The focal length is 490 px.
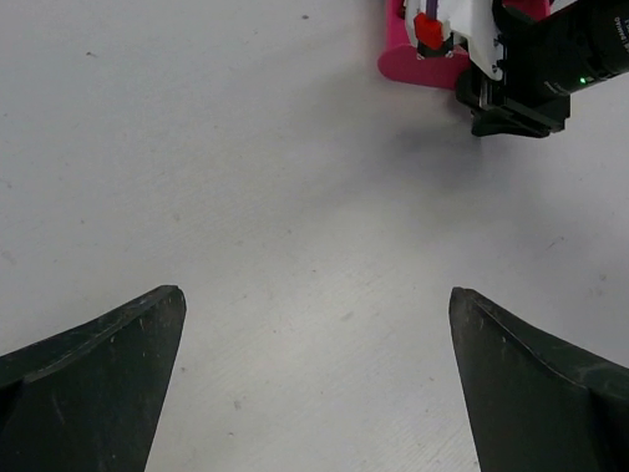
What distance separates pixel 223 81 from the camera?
448mm

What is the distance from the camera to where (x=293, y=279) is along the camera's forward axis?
1.245 feet

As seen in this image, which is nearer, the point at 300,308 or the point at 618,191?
the point at 300,308

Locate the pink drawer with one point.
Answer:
(410,46)

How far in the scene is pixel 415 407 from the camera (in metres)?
0.35

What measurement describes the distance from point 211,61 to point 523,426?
436 millimetres

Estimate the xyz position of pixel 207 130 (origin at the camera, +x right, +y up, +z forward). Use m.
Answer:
(-0.092, 0.091, 0.424)

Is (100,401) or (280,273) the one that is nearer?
(100,401)

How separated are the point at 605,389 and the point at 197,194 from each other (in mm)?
360

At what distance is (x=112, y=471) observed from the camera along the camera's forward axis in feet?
0.35

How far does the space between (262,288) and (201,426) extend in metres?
0.11

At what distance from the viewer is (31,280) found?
0.35 m

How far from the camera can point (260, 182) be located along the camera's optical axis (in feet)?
1.35

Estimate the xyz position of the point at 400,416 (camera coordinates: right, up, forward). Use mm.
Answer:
(62, -130, 348)

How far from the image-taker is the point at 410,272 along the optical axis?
39.6cm

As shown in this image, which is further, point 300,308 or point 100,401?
point 300,308

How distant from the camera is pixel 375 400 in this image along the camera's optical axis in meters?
0.35

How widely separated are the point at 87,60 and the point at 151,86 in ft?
0.20
